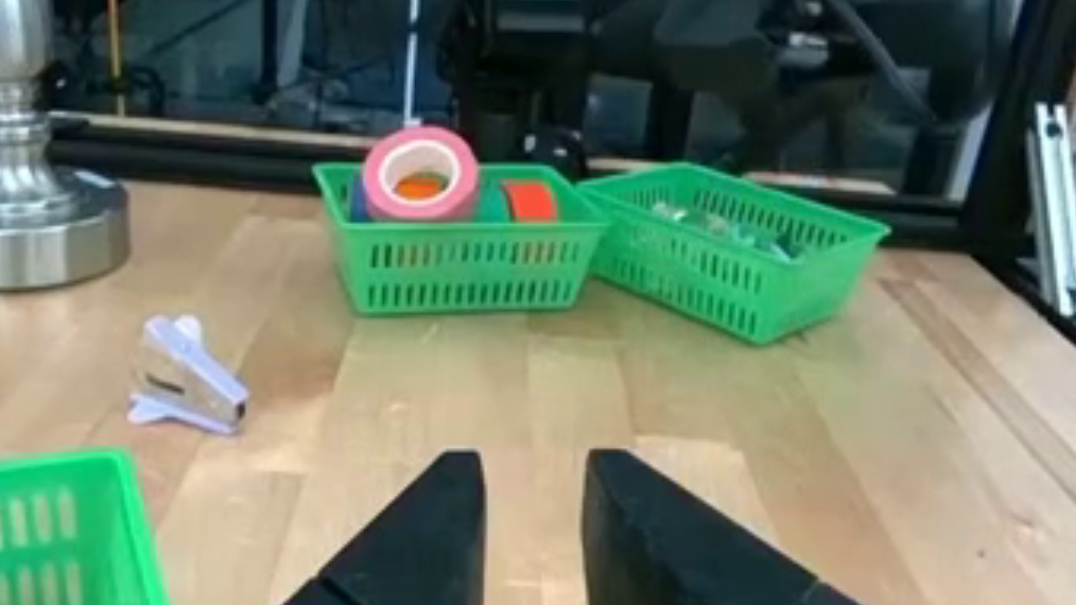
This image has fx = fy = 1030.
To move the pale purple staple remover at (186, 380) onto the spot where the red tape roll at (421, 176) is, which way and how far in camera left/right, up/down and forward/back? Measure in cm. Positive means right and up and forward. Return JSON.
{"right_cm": 10.3, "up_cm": 10.5, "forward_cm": 11.5}

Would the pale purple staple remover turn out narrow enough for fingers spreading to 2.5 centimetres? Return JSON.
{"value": false}

